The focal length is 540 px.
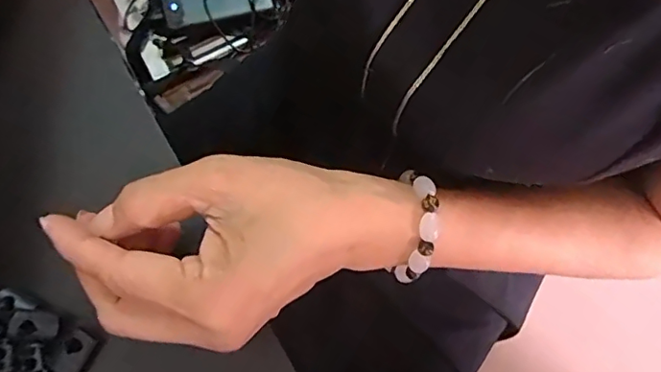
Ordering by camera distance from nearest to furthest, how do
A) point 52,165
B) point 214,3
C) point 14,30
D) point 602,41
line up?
point 602,41
point 14,30
point 52,165
point 214,3

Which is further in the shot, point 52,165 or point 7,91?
point 52,165

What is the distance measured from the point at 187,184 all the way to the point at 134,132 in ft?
0.67

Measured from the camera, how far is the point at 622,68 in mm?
180

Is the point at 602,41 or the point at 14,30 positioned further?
the point at 14,30

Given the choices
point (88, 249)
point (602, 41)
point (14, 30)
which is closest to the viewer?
point (602, 41)

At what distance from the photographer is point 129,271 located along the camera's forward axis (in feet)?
0.69

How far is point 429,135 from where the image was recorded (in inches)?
10.57

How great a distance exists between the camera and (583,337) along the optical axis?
121.4 cm

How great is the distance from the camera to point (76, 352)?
0.832 feet

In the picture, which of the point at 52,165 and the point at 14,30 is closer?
the point at 14,30

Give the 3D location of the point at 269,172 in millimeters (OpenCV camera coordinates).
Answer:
(-26, -6, 234)

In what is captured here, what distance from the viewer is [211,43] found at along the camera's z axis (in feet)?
2.50

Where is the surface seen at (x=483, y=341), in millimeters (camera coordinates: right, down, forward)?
(147, 149, 510)

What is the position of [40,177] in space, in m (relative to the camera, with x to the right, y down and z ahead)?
(-0.185, -0.005, 0.354)

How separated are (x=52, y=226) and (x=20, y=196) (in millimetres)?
140

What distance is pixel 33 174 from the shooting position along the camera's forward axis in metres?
0.35

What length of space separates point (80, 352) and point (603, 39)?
0.25 m

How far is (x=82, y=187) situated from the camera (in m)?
0.38

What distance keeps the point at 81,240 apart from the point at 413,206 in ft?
0.47

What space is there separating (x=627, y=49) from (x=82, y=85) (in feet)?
1.07

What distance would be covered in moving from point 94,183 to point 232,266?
21.9cm

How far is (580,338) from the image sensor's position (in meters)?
1.22
